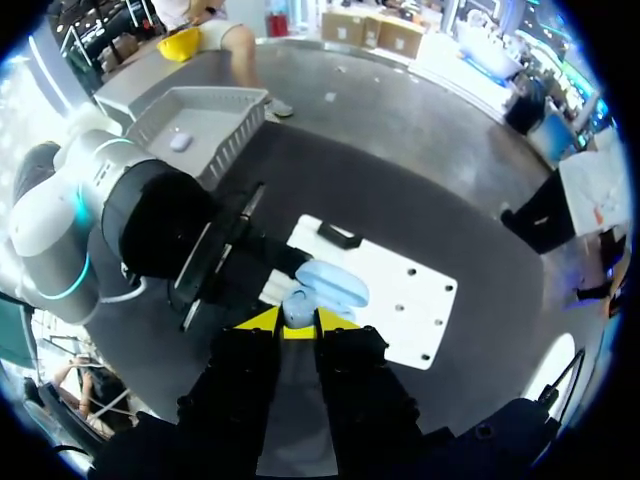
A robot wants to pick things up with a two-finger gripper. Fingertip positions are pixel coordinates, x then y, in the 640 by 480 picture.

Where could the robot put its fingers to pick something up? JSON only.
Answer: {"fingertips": [[332, 252], [342, 229]]}

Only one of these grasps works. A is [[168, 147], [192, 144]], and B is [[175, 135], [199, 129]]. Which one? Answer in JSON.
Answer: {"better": "A", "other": "misses"}

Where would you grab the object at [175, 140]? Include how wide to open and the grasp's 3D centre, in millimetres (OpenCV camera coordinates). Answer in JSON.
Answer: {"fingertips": [[169, 153], [194, 133]], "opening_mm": 74, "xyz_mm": [-293, -210, 401]}

